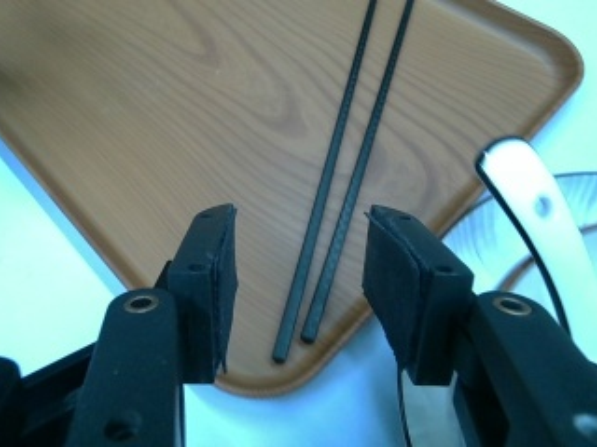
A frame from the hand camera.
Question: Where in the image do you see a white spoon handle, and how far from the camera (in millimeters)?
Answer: (543, 224), 109 millimeters

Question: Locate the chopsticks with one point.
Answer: (349, 213)

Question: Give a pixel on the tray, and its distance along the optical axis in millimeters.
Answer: (150, 94), 232 millimeters

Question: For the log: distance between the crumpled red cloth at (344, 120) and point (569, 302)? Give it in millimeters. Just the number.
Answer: Crumpled red cloth not visible

